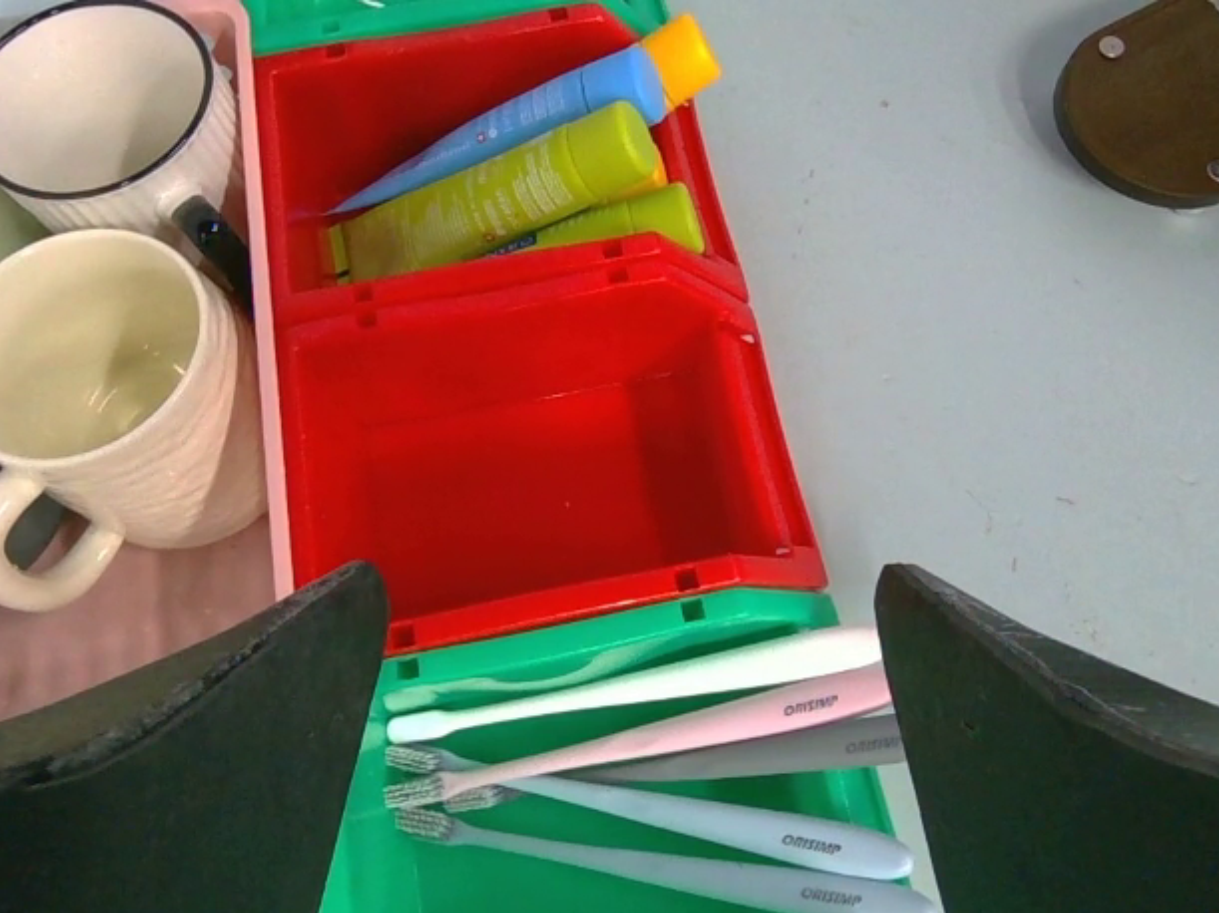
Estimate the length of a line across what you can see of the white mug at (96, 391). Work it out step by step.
Actual span ≈ 12.4 cm
Edges: (86, 230), (107, 566)
Span in the image = √((107 - 86)² + (566 - 230)²) = 337 px
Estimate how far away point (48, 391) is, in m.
0.33
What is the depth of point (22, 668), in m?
0.33
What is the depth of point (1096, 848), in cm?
7.8
